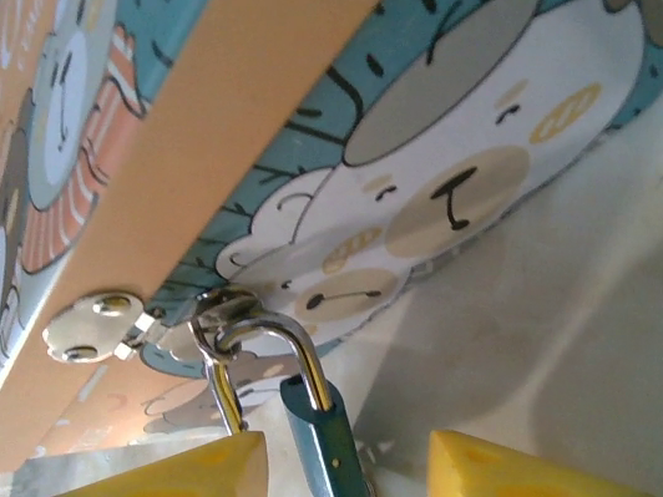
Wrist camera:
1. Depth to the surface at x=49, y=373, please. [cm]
~9.1 cm
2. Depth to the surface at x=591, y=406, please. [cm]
~8.0 cm
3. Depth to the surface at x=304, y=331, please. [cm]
~9.4 cm
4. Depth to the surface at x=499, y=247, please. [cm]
~9.7 cm
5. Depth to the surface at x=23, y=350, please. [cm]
~8.2 cm
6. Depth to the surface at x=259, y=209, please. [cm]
~7.2 cm
